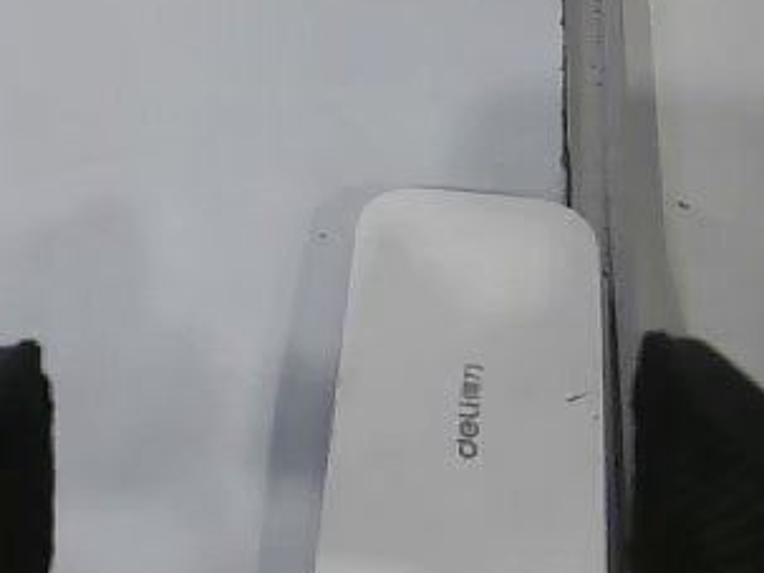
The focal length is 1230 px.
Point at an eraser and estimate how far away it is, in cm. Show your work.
Pixel: (460, 465)
Edges: (329, 460), (603, 485)
Size in the image = sqrt((603 - 329)^2 + (485 - 460)^2) = 275 px
True size: about 5.9 cm
Distance = focal length * true size / size in the image = 1230 * 5.9 / 275 = 26.4 cm
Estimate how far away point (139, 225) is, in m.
0.341
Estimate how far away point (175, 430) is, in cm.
30.7
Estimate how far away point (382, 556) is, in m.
0.259
